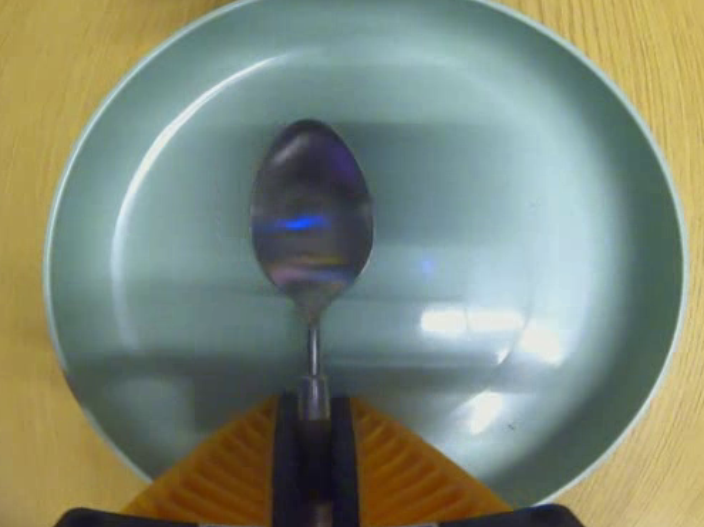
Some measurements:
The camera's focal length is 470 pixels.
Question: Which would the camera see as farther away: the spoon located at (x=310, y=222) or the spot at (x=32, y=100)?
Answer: The spot at (x=32, y=100) is the farther one.

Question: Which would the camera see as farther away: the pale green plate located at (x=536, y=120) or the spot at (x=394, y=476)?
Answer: The pale green plate located at (x=536, y=120) is the farther one.

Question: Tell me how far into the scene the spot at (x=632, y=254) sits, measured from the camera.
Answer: Maybe 13.6 centimetres.

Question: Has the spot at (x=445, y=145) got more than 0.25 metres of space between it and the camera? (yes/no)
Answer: no

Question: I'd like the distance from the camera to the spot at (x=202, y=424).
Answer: It's about 14.8 centimetres away.

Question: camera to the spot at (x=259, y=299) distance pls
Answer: Roughly 15.2 centimetres from the viewpoint.

